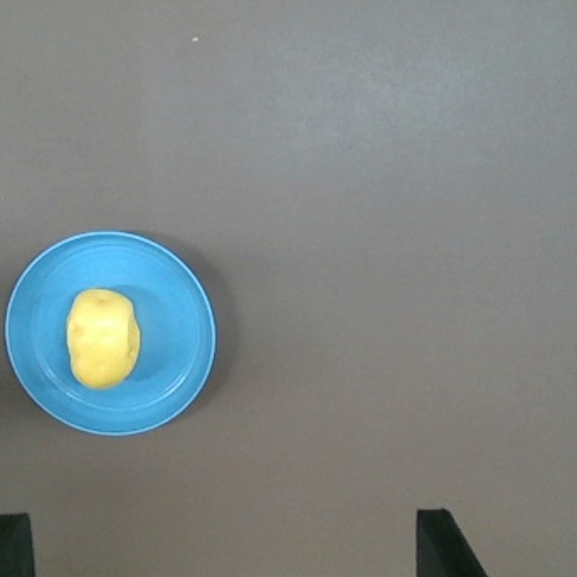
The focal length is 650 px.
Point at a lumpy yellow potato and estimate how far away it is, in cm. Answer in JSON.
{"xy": [101, 325], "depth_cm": 58.3}
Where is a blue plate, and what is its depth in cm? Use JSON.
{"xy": [127, 264], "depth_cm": 61.6}
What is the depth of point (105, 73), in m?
0.593
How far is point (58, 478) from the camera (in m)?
0.666
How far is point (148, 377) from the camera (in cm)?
63.6
